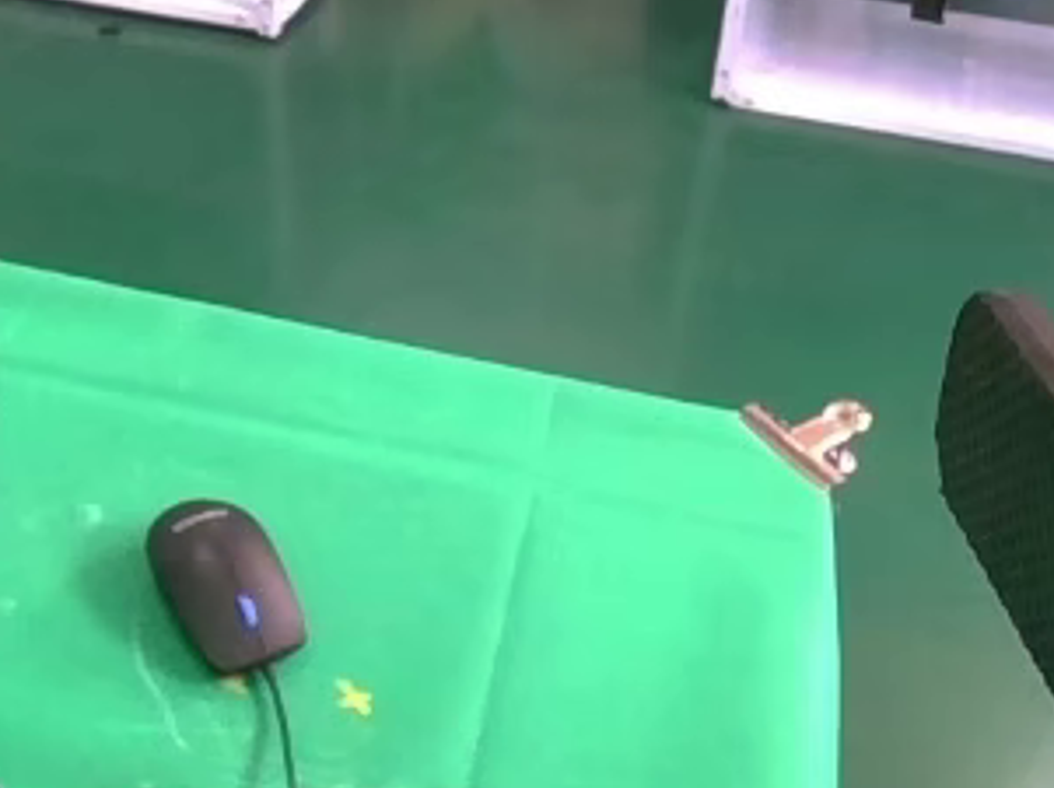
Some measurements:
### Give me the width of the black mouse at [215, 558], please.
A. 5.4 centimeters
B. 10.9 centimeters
A. 5.4 centimeters

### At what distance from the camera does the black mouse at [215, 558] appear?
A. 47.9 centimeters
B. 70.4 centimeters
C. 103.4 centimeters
B. 70.4 centimeters

